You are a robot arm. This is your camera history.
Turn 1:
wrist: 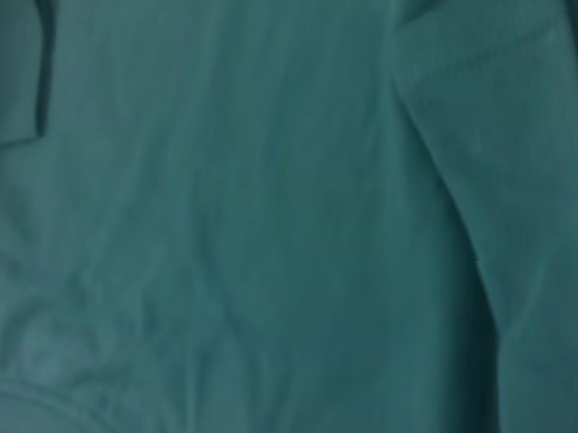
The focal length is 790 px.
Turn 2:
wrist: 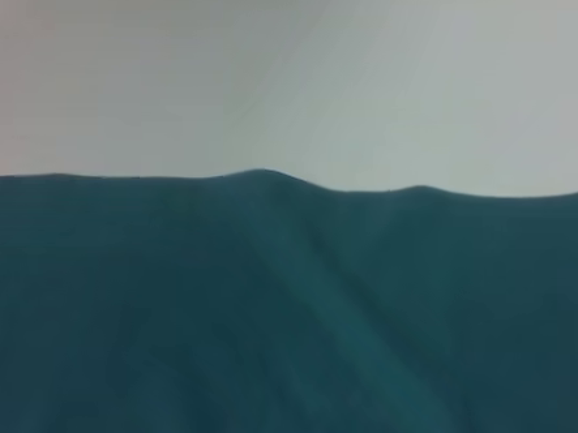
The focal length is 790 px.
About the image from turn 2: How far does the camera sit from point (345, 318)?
38.7 cm
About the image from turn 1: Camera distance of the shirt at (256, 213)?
29.3 cm
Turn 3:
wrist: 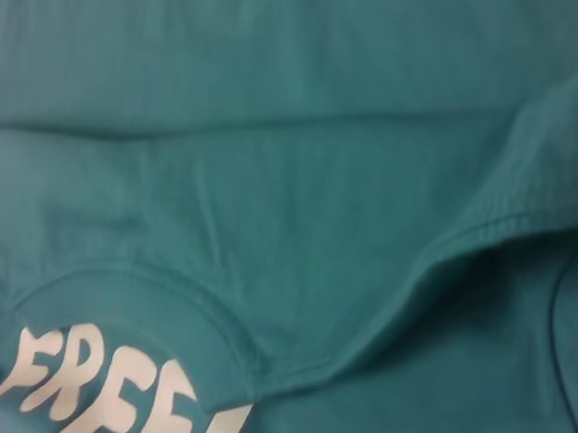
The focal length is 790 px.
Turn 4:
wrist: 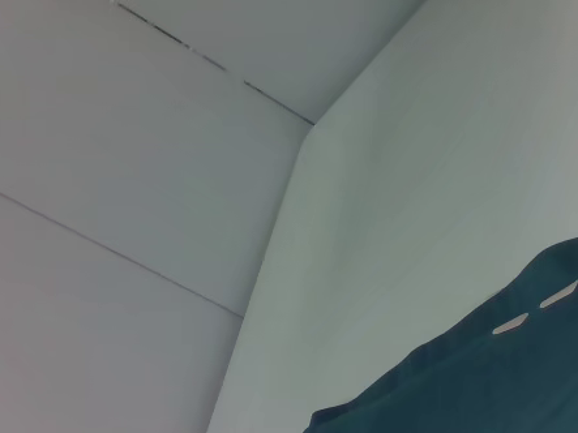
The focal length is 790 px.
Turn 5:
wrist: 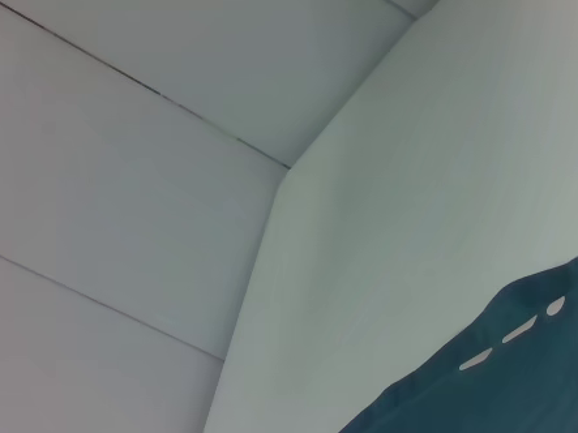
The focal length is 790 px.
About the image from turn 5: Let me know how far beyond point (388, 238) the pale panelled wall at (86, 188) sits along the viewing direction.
36.8 cm
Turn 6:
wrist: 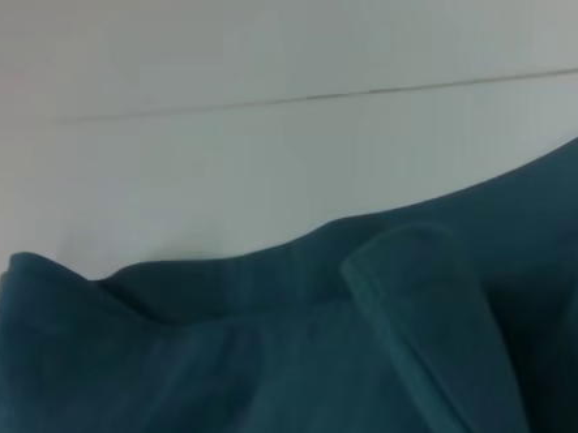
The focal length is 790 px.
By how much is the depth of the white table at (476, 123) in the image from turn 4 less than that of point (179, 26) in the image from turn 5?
42.4 cm
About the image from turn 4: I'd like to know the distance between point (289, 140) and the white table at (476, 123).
58.7 cm
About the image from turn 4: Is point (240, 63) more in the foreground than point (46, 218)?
No
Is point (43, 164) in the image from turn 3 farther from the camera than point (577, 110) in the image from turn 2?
No
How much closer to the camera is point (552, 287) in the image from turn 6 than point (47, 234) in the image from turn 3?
14.1 cm
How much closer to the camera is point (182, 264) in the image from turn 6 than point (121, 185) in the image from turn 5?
82.2 cm
